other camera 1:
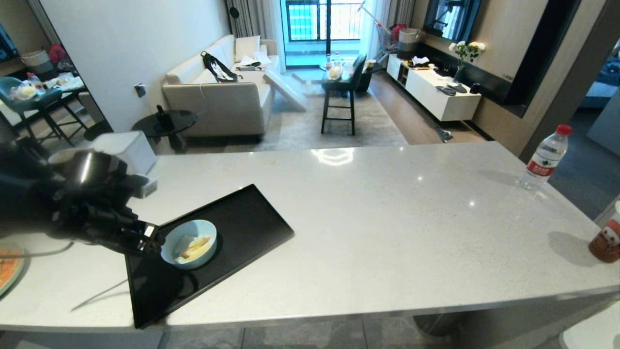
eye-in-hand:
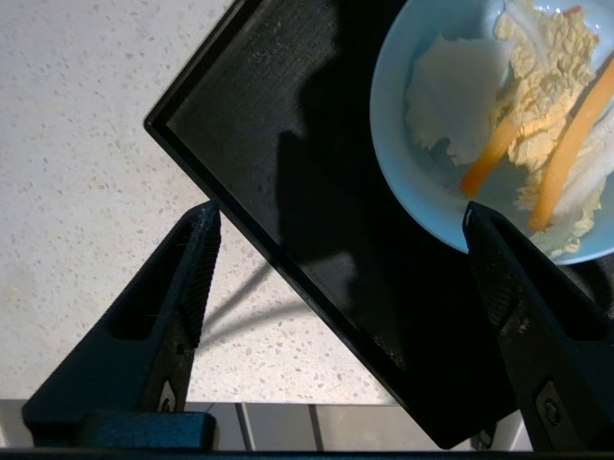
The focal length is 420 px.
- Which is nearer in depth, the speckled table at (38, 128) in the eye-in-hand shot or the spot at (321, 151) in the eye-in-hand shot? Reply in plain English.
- The spot at (321, 151) in the eye-in-hand shot, it seems.
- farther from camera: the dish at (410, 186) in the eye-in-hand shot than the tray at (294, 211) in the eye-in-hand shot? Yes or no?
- No.
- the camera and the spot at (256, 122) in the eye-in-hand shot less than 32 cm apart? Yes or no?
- Yes.
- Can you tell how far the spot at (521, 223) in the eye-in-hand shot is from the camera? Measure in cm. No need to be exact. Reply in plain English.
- The spot at (521, 223) in the eye-in-hand shot sits about 17 cm away.
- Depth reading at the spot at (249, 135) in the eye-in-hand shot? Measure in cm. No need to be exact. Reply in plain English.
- Its depth is about 23 cm.
